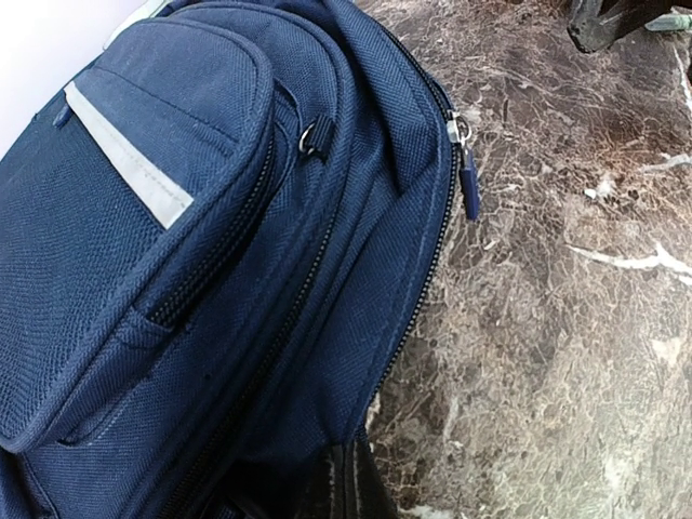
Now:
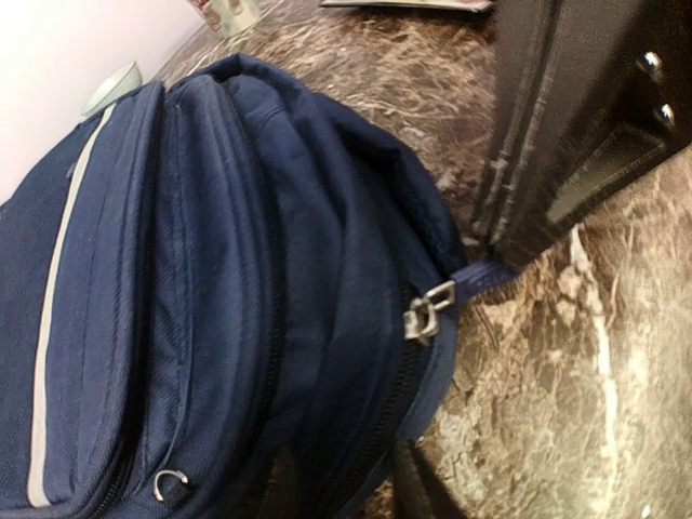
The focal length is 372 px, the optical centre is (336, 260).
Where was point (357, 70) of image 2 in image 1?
[470, 27]
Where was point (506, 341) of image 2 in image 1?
[670, 380]
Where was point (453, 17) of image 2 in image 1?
out of view
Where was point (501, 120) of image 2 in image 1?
moved
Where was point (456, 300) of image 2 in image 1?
moved
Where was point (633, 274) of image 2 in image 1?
out of view
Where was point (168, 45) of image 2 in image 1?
out of view
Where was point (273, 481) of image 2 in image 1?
on the gripper
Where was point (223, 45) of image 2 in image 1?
out of view
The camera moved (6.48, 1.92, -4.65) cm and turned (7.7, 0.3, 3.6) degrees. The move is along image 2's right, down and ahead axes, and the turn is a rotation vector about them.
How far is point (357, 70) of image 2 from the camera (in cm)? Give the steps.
Same point in image 1: (470, 27)
Lens distortion: too large to triangulate
Depth: about 27.7 cm
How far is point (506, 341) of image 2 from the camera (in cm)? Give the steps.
Same point in image 1: (670, 380)
Lens distortion: too large to triangulate
Depth: about 14.0 cm
